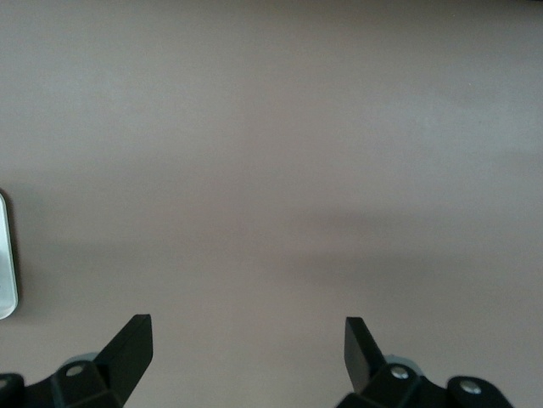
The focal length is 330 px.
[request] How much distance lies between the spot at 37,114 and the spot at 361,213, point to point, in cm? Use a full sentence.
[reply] From the spot at 37,114 to the spot at 361,213 it is 52 cm.
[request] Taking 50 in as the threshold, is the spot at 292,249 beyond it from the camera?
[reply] No.
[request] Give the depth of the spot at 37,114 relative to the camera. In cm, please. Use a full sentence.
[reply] Relative to the camera, the spot at 37,114 sits at a depth of 49 cm.
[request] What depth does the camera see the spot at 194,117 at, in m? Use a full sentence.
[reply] The spot at 194,117 lies at roughly 0.50 m from the camera.
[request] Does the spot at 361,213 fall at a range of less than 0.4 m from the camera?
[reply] No.
